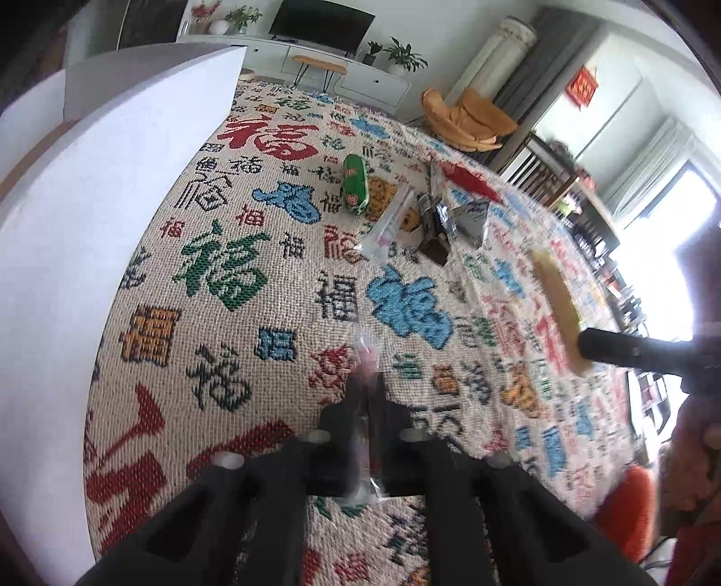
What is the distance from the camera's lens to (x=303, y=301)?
0.169m

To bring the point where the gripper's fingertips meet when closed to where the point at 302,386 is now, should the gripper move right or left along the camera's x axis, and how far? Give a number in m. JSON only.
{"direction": "left", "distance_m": 0.033}

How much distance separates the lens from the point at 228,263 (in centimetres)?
16.0

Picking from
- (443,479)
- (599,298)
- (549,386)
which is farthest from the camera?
(599,298)

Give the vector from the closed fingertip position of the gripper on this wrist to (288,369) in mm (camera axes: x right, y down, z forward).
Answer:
(-41, -3, 13)

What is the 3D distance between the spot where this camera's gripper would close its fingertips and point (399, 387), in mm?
44

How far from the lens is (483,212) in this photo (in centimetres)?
28.2

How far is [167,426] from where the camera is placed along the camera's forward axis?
0.099 metres

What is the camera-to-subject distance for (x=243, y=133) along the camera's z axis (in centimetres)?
24.2

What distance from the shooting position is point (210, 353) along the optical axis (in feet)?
0.420

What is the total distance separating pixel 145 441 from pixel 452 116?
2.476 meters

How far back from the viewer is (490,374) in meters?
0.204

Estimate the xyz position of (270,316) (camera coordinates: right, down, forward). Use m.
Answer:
(-0.054, 0.004, 0.153)

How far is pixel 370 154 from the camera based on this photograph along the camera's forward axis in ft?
1.067

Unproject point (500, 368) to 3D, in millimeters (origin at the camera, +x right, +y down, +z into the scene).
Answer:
(115, 50, 212)

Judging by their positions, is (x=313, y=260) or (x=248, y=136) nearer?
(x=313, y=260)

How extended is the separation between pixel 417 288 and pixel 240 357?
0.473 feet

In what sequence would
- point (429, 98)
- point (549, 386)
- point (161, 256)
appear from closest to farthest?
1. point (161, 256)
2. point (549, 386)
3. point (429, 98)

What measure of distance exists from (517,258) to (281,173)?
32.6cm

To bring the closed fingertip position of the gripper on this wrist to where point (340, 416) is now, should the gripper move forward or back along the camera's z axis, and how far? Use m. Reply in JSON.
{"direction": "back", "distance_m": 0.036}

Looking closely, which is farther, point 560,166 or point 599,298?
point 560,166

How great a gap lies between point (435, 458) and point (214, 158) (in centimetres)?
27.7

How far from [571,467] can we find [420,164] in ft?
1.457

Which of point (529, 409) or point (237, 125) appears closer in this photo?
point (529, 409)

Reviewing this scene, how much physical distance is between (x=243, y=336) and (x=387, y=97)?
2772mm

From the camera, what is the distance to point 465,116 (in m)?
1.737

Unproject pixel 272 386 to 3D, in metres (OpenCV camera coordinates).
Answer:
(-0.047, 0.040, 0.134)
